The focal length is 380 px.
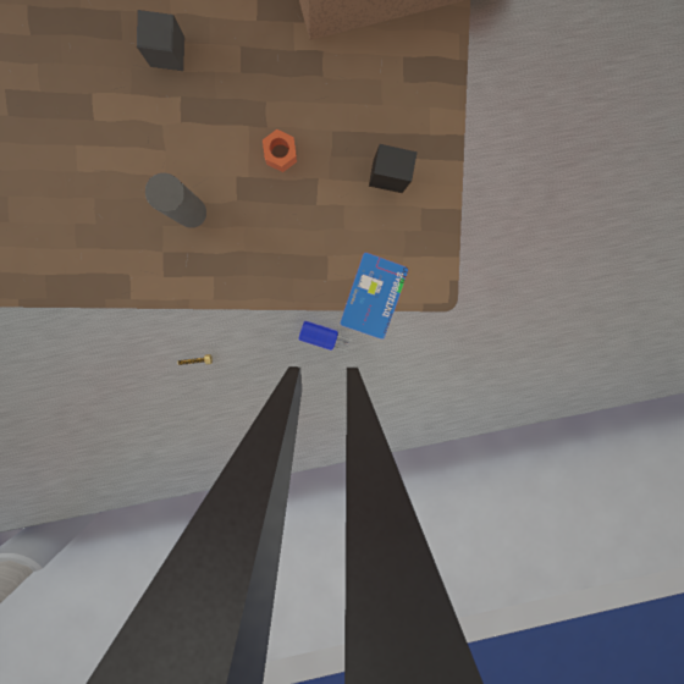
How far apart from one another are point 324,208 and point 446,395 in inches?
10.07

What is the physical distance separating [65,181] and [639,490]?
0.653m

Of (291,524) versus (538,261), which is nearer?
(291,524)

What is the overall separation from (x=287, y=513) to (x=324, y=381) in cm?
15.8

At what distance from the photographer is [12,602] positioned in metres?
0.365

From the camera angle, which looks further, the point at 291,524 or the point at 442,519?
the point at 291,524

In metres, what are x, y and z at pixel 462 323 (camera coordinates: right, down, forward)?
(0.140, -0.022, 0.440)

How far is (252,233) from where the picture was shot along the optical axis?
41.2 centimetres

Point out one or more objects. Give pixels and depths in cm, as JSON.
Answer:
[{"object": "card", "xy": [374, 296], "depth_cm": 42.7}, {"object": "plug", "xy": [321, 336], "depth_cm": 40.3}, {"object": "nut", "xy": [277, 141], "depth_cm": 39.5}, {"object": "cylinder", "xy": [175, 200], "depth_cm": 33.6}, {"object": "block", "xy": [392, 169], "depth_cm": 37.5}, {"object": "bolt", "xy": [196, 360], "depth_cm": 41.5}]

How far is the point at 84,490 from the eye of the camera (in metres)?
0.428

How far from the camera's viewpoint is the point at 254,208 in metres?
0.409

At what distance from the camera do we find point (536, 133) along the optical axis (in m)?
0.424

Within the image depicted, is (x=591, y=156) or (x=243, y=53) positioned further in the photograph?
(x=591, y=156)

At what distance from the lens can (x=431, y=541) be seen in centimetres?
34.4

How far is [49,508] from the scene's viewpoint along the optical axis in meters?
0.428

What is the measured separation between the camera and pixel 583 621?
149.5 centimetres

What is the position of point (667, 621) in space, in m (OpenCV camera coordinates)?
(1.313, 1.125, 1.522)

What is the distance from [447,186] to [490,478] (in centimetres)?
33.4
